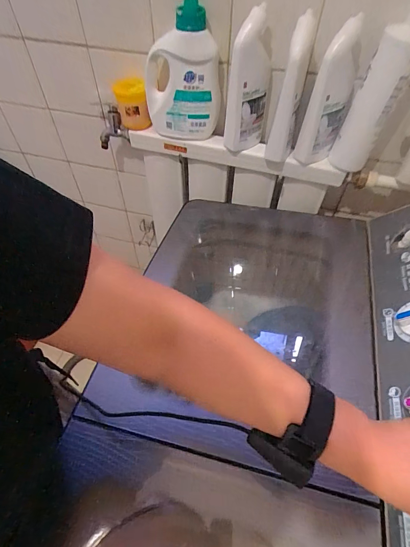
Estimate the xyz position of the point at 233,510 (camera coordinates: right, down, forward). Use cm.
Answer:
(3.6, 29.5, 40.0)

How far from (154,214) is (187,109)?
445 millimetres

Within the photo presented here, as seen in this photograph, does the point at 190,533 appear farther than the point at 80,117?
No

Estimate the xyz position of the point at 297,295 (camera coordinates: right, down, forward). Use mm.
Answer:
(267, 64, 931)

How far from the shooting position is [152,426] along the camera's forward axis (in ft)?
1.436

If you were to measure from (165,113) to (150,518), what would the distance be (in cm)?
73.9

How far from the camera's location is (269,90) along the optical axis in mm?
648

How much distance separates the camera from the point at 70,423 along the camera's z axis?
452 millimetres

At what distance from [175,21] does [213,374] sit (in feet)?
2.422

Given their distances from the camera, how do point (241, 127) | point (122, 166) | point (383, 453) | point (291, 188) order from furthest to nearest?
point (122, 166) > point (291, 188) > point (241, 127) > point (383, 453)

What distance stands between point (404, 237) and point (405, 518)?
41.3 centimetres

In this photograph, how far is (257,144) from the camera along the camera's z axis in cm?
72.6

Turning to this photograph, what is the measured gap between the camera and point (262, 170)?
74.2 cm

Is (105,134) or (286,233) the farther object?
(105,134)

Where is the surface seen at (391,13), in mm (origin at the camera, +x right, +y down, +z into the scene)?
(302, -422, 522)

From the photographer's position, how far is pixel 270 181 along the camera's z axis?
0.776 m

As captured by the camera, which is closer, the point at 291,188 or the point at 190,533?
the point at 190,533

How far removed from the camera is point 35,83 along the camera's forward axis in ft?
2.827

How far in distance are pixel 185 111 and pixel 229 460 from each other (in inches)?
26.09

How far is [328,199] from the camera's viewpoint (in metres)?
0.789

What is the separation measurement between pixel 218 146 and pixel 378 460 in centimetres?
65.9

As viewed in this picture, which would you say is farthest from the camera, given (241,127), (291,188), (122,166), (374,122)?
(122,166)

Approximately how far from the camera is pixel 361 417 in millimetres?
307
